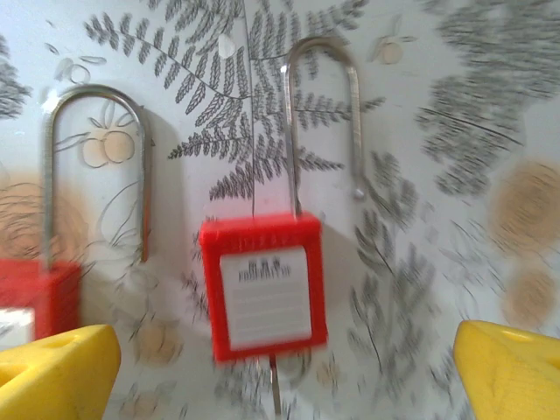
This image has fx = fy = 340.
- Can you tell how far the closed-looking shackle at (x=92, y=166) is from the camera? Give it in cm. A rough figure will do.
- The camera is 11 cm from the closed-looking shackle at (x=92, y=166).
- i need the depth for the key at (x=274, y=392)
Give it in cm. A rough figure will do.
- The depth is 14 cm.
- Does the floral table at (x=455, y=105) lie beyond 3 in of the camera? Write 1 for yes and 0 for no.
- 1
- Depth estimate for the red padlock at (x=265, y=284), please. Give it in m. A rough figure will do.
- About 0.11 m from the camera.
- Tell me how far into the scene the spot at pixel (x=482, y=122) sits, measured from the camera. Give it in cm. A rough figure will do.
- Close to 13 cm.
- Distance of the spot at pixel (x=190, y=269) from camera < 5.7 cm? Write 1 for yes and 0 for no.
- 0
